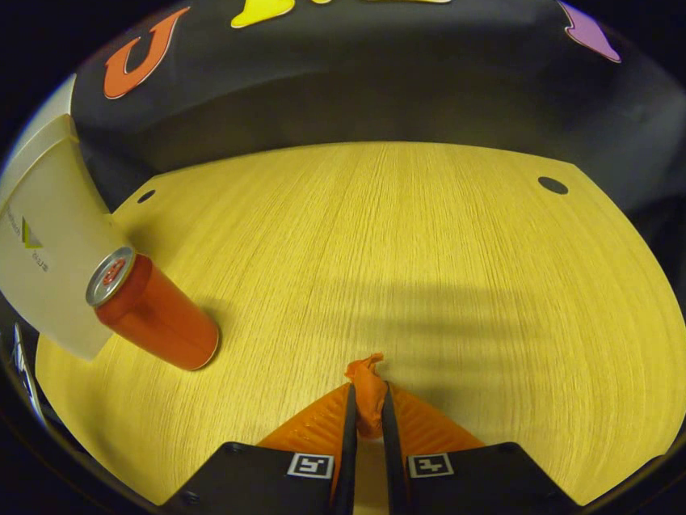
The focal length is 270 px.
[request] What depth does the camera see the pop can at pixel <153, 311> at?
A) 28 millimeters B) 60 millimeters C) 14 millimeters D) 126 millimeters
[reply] D
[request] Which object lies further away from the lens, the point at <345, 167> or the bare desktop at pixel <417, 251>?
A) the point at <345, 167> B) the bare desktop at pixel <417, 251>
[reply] A
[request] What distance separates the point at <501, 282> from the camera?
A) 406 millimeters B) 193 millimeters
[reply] B
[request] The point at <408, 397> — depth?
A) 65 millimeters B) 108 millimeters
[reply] B
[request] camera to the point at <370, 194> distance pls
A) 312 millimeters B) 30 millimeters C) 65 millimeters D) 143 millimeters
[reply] A
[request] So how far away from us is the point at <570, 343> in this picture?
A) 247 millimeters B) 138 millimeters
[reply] B
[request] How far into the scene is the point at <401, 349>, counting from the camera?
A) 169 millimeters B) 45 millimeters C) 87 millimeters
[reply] A
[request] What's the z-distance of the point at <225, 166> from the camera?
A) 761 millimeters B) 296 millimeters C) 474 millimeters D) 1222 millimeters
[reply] C
